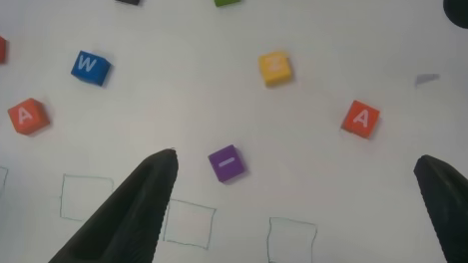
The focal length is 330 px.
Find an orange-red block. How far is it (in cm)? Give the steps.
Position in the image: (28, 115)
Edges: (21, 102), (35, 131)
Apparent size = √((35 − 21)² + (131 − 102)²) = 32 px
True size ≈ 3.4 cm
Distance from the camera = focal length × true size ÷ apparent size = 330 × 3.4 ÷ 32 = 35.1 cm
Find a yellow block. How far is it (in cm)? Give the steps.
Position in the image: (276, 73)
Edges: (270, 53), (281, 83)
Apparent size = √((281 − 270)² + (83 − 53)²) = 32 px
True size ≈ 3.4 cm
Distance from the camera = focal length × true size ÷ apparent size = 330 × 3.4 ÷ 32 = 35.1 cm
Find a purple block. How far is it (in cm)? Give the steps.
Position in the image: (226, 161)
Edges: (220, 151), (233, 177)
Apparent size = √((233 − 220)² + (177 − 151)²) = 29 px
True size ≈ 3.0 cm
Distance from the camera = focal length × true size ÷ apparent size = 330 × 3.0 ÷ 29 = 34.1 cm
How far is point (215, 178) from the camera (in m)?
0.353
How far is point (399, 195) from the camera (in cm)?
34.5
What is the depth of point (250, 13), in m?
0.374
